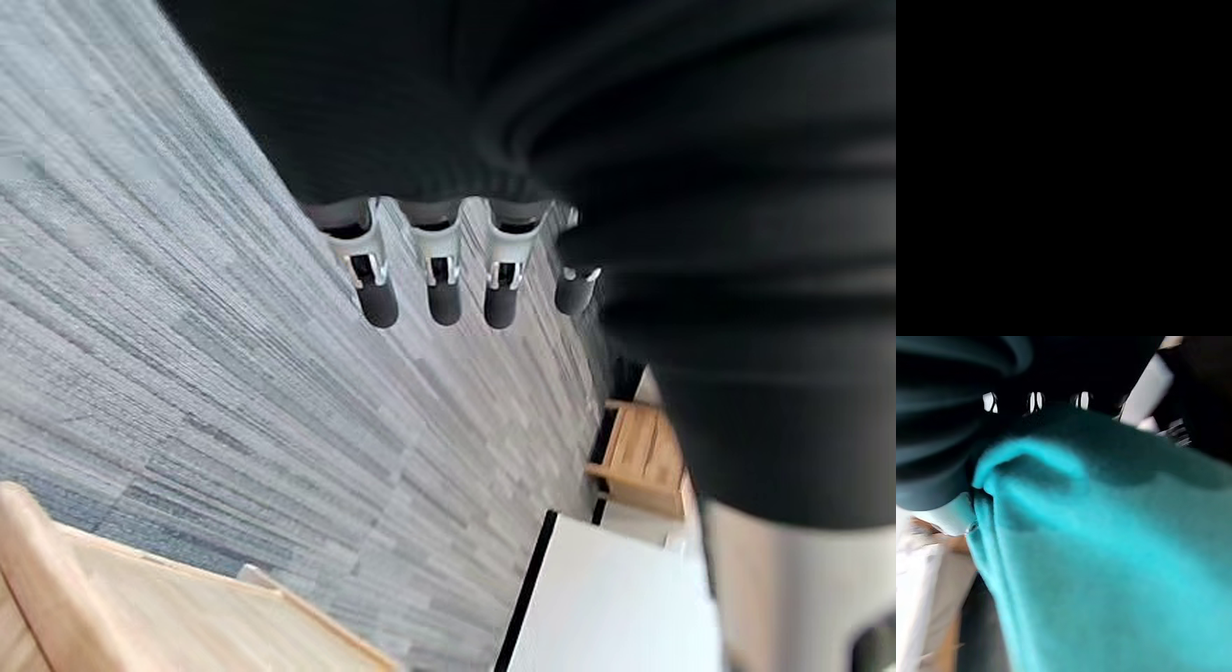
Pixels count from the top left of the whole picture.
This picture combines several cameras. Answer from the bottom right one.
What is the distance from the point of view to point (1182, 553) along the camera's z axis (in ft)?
0.214

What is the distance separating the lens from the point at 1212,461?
74 mm

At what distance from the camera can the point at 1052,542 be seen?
0.074 meters

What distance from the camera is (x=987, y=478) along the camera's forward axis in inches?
3.02

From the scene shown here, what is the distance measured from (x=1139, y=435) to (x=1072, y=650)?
7.6 cm

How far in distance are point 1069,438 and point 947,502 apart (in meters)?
0.050

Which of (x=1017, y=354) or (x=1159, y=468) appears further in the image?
(x=1159, y=468)

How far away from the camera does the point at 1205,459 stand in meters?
0.075

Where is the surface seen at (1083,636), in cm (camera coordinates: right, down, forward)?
(0.6, 4.2, 6.6)

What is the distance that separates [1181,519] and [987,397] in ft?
0.244

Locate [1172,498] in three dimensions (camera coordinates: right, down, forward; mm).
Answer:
(33, -1, 69)

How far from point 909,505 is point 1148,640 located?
3.58 inches

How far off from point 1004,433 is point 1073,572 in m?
0.055

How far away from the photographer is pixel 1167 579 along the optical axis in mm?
67

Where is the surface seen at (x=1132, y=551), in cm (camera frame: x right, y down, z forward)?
(2.1, 1.5, 7.0)

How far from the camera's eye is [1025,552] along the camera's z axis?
0.073m

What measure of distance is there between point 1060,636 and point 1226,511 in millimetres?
62

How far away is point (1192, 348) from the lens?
15.8 centimetres

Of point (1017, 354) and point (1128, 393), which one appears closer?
point (1017, 354)

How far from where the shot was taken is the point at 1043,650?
65 millimetres
